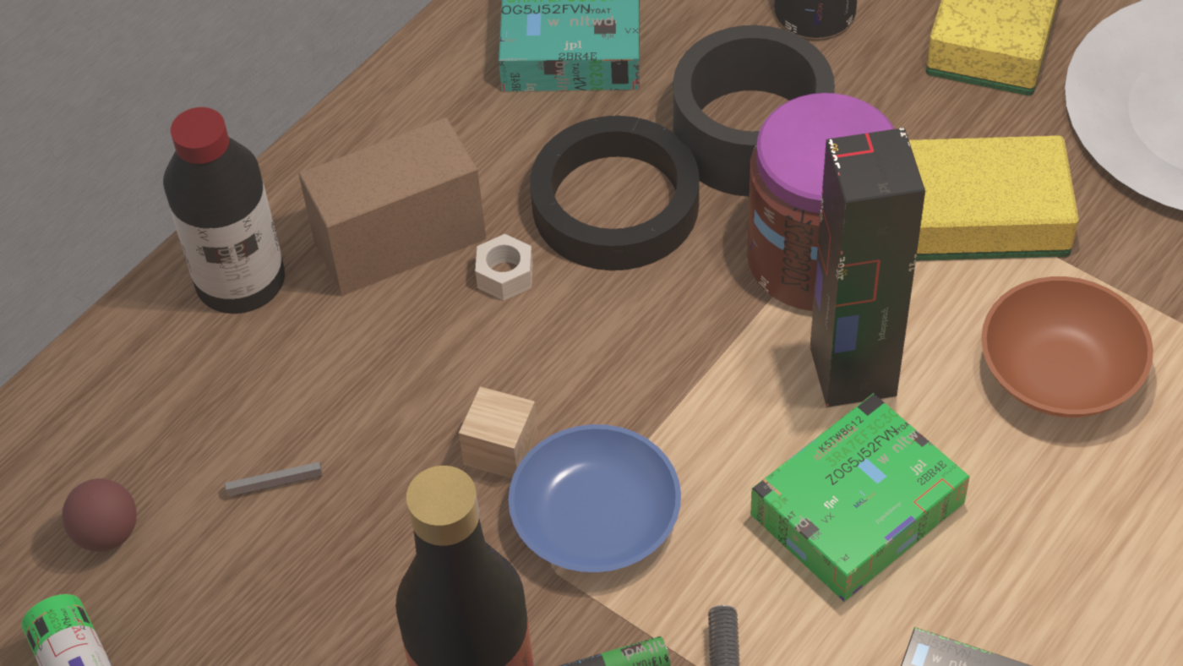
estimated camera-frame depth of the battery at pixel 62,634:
1111 millimeters
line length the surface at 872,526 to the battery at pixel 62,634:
426 millimeters
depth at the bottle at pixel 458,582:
950 millimeters
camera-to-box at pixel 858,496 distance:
1145 millimeters
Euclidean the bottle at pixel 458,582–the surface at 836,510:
270 millimeters
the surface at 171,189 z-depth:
1197 millimeters
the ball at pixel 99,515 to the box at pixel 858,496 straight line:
407 millimeters
